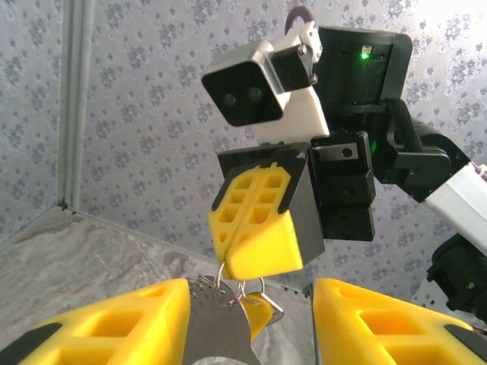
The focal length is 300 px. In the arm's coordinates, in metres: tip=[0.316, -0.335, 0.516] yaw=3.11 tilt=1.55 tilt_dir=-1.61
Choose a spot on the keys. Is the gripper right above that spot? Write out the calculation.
Keys: at (257, 312)
Where the gripper would land: below the image
Error right in the image ≈ 0.019 m
Error up in the image ≈ 0.040 m
Image right, in the arm's axes = (cos(yaw), sin(yaw)) = (cos(3.11), sin(3.11)) = (-1.000, 0.032)
Image up, in the arm's axes = (-sin(yaw), cos(yaw)) = (-0.032, -1.000)
Move = error right · image right + error up · image up = 0.019 · (-1.000, 0.032) + 0.040 · (-0.032, -1.000) = (-0.020, -0.039) m
Goal = tip + move = (0.316, -0.335) + (-0.020, -0.039) = (0.296, -0.374) m
Length of the move = √((-0.020)² + (-0.039)²) = 0.044 m
Lined up (within 0.02 m)? 0.044 ≥ 0.02, so no
